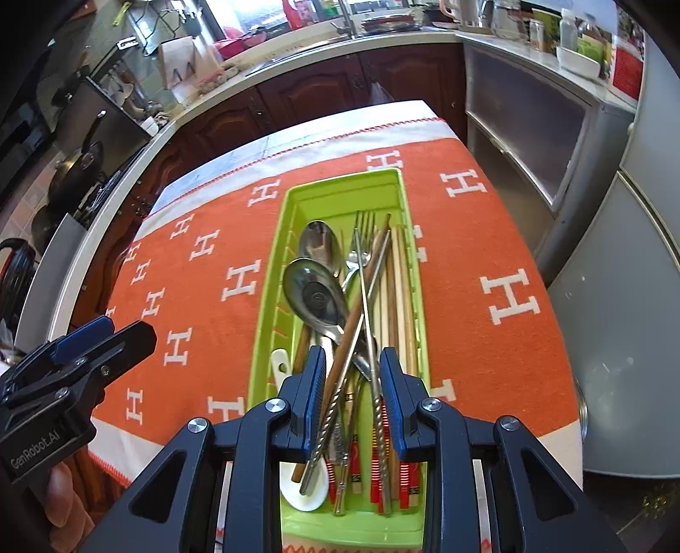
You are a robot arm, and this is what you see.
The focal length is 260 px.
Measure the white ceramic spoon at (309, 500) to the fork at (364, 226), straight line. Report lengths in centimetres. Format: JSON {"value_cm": 25.3}
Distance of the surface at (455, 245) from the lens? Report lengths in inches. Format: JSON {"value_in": 9.1}
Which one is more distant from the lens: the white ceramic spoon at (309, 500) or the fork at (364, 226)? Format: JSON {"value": "fork"}
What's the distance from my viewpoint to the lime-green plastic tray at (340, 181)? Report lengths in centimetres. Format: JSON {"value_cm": 24.8}
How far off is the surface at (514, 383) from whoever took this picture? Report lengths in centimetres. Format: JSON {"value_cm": 16.0}
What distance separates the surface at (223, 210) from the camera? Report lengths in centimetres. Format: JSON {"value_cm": 35.6}
